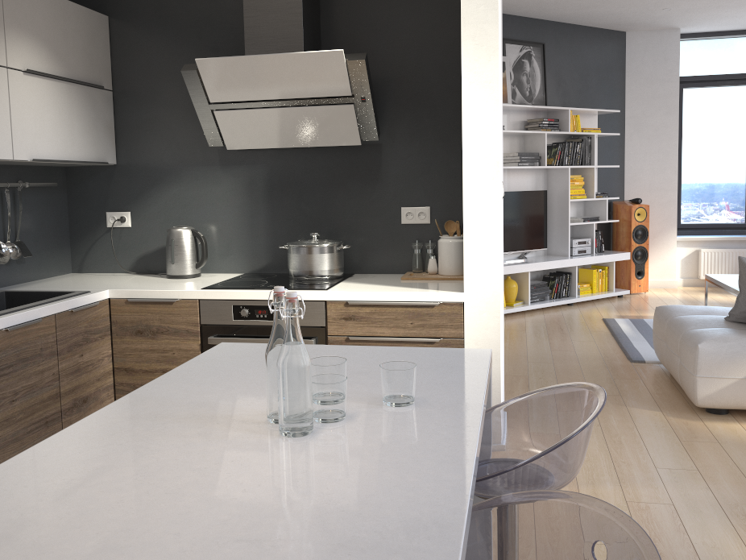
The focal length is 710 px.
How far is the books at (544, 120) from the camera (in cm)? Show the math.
Opposite edges: (526, 120), (559, 120)
Physical size ≈ 34.3 cm
Apparent size = 559 − 526 = 33 px
Distance from the camera = focal length × physical size / apparent size = 710 × 34.3 / 33 = 738.0 cm
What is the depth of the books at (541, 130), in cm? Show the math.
Opposite edges: (526, 130), (560, 131)
Physical size ≈ 35.0 cm
Apparent size = √((560 − 526)² + (131 − 130)²) = 34 px
Distance from the camera = focal length × physical size / apparent size = 710 × 35.0 / 34 = 730.9 cm
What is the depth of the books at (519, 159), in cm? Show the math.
Opposite edges: (503, 159), (540, 159)
Physical size ≈ 38.2 cm
Apparent size = 540 − 503 = 37 px
Distance from the camera = focal length × physical size / apparent size = 710 × 38.2 / 37 = 733.0 cm
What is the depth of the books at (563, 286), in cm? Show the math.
Opposite edges: (564, 272), (560, 298)
Physical size ≈ 28.0 cm
Apparent size = √((564 − 560)² + (298 − 272)²) = 26 px
Distance from the camera = focal length × physical size / apparent size = 710 × 28.0 / 26 = 764.6 cm
